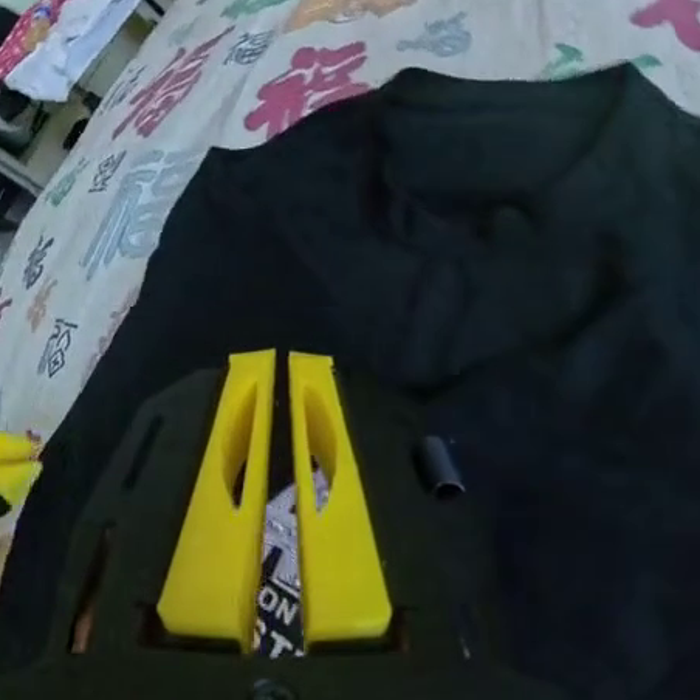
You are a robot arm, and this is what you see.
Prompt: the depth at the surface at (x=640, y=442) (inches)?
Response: about 7.0 inches

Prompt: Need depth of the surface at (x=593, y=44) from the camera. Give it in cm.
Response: about 26.3 centimeters

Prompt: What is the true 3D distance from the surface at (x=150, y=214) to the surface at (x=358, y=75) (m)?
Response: about 0.245 meters

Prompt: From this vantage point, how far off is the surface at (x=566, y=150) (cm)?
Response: about 23.6 centimeters

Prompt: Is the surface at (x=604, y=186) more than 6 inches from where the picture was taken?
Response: yes

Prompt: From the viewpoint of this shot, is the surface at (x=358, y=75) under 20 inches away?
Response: yes

